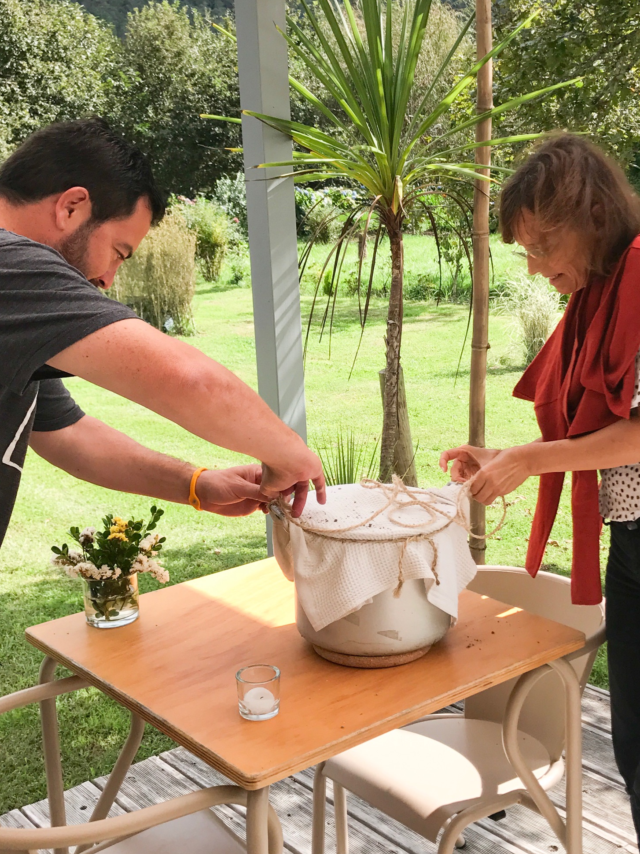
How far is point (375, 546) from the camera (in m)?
1.573
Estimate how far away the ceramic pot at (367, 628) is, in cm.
162.0
